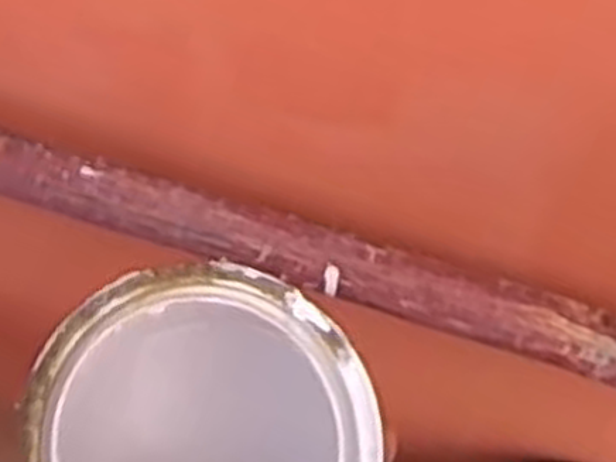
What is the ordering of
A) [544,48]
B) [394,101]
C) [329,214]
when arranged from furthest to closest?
1. [329,214]
2. [394,101]
3. [544,48]

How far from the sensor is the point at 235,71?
459mm

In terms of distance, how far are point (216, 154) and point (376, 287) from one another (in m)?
0.096

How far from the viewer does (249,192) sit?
0.515m

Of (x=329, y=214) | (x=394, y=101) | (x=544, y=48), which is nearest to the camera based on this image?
(x=544, y=48)

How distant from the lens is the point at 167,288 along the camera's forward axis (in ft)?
1.088

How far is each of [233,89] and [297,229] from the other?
3.13 inches

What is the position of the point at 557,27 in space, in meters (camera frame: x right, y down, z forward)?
(0.087, -0.073, 0.397)

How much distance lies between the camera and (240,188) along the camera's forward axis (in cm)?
51.4

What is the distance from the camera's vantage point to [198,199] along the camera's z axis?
506mm

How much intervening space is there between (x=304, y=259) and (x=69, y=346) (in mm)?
199

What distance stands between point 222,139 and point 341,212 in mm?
67

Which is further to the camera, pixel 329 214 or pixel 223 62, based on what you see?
pixel 329 214

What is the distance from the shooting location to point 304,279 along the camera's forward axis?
20.22 inches

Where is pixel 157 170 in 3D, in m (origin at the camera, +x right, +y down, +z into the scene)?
(-0.072, -0.029, 0.516)

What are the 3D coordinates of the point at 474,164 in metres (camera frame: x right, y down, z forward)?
(0.071, -0.029, 0.485)

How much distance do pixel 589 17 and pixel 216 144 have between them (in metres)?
0.179

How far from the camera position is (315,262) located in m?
0.514

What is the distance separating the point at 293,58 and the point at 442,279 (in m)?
0.139

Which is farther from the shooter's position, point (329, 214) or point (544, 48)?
point (329, 214)

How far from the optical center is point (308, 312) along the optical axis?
329 mm

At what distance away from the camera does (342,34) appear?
1.387ft
